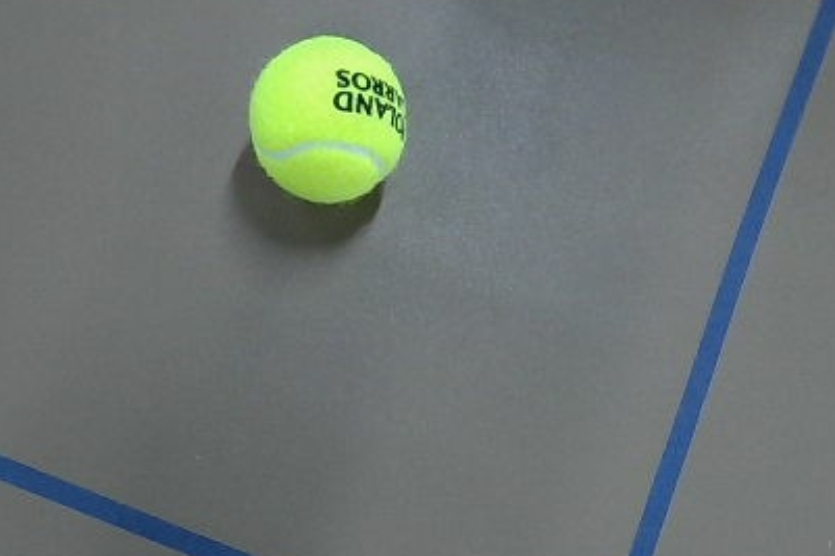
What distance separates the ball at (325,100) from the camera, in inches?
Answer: 15.1 in
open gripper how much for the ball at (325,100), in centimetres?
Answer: 6.4 cm
